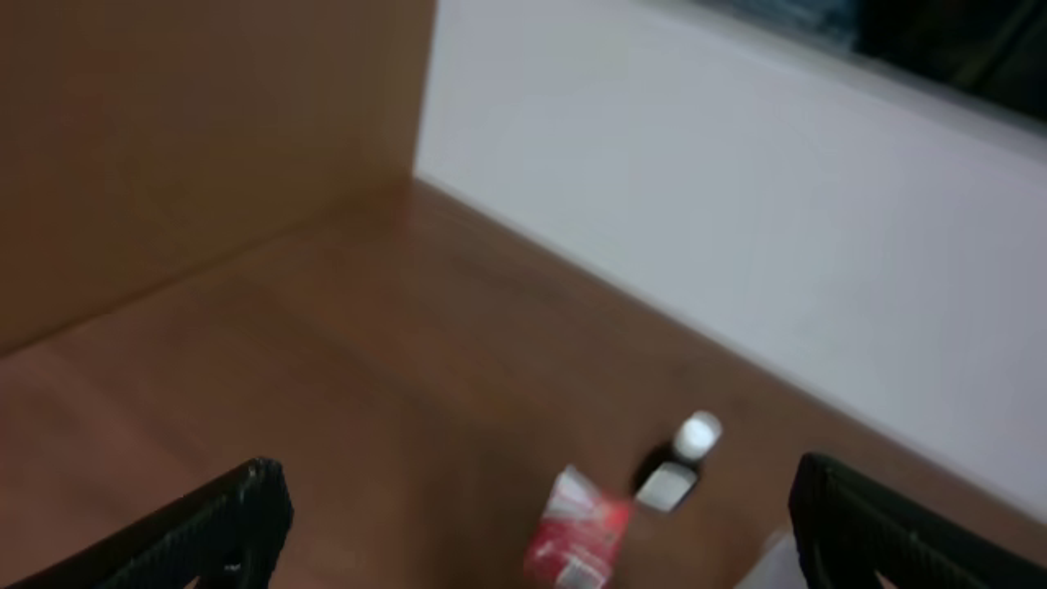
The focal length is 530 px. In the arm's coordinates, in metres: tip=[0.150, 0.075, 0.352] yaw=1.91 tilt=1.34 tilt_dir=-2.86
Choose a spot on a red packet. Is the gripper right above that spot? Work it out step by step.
Red packet: pixel (573, 550)
Spot straight below the gripper: below the picture
Offset right in the picture ≈ 0.131 m
Offset up in the picture ≈ 0.151 m
Picture right, in the arm's axes = (cos(yaw), sin(yaw)) = (cos(1.91), sin(1.91)) = (-0.333, 0.943)
Picture up, in the arm's axes = (-sin(yaw), cos(yaw)) = (-0.943, -0.333)
Move = offset right · picture right + offset up · picture up = 0.131 · (-0.333, 0.943) + 0.151 · (-0.943, -0.333) = (-0.186, 0.073) m
Goal = tip + move = (0.150, 0.075) + (-0.186, 0.073) = (-0.036, 0.148) m
Distance to move = √((-0.186)² + 0.073²) = 0.200 m
Lined up (within 0.02 m)? 0.200 ≥ 0.02, so no
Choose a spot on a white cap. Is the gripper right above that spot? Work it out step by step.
White cap: pixel (699, 432)
Spot straight below the gripper: below the picture
Offset right in the picture ≈ 0.225 m
Offset up in the picture ≈ 0.232 m
Picture right, in the arm's axes = (cos(yaw), sin(yaw)) = (cos(1.91), sin(1.91)) = (-0.333, 0.943)
Picture up, in the arm's axes = (-sin(yaw), cos(yaw)) = (-0.943, -0.333)
Move = offset right · picture right + offset up · picture up = 0.225 · (-0.333, 0.943) + 0.232 · (-0.943, -0.333) = (-0.294, 0.135) m
Goal = tip + move = (0.150, 0.075) + (-0.294, 0.135) = (-0.144, 0.210) m
Distance to move = √((-0.294)² + 0.135²) = 0.324 m
Lined up (within 0.02 m)? 0.324 ≥ 0.02, so no
